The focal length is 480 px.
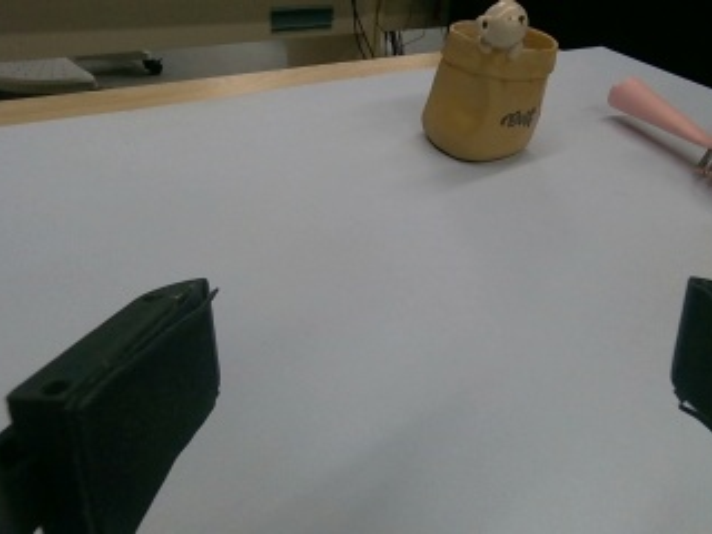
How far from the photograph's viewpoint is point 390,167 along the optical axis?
323 mm

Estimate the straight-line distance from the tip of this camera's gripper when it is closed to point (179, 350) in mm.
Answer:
59

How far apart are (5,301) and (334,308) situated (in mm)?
135

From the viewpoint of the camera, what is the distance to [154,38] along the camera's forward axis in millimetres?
1310

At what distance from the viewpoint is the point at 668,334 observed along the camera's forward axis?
21.9 centimetres

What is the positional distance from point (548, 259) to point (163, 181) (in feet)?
0.735

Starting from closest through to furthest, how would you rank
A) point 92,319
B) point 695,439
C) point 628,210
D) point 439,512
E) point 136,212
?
point 439,512, point 695,439, point 92,319, point 136,212, point 628,210

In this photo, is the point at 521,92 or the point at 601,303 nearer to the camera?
the point at 601,303

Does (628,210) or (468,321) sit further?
(628,210)

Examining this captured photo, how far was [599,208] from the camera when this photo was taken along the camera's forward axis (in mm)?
306

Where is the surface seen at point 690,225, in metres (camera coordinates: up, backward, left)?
(0.027, -0.298, -0.219)

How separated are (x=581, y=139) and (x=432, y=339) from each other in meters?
0.277

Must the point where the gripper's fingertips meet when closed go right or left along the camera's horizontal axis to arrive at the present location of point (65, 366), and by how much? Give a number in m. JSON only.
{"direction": "left", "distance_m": 0.055}

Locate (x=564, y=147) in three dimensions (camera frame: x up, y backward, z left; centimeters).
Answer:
(9.5, -37.2, -16.6)

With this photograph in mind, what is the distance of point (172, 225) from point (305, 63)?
1.922 m

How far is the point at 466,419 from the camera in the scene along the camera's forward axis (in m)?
0.179

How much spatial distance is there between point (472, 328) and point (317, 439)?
8.7cm

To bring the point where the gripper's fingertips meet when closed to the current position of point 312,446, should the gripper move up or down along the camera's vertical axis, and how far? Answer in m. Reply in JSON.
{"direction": "down", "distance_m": 0.054}

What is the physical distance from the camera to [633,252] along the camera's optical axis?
0.270m

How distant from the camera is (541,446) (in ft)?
0.563

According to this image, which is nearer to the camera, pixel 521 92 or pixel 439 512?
pixel 439 512

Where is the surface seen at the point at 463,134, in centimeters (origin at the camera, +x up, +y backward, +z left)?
(9.0, -32.3, -7.4)

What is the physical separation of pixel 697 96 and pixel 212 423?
0.595 meters

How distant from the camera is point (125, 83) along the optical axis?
1853mm

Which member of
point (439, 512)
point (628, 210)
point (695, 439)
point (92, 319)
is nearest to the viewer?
point (439, 512)

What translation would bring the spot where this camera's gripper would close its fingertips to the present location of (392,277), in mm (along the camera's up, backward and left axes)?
(3, -126, 0)

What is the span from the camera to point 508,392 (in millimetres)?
189
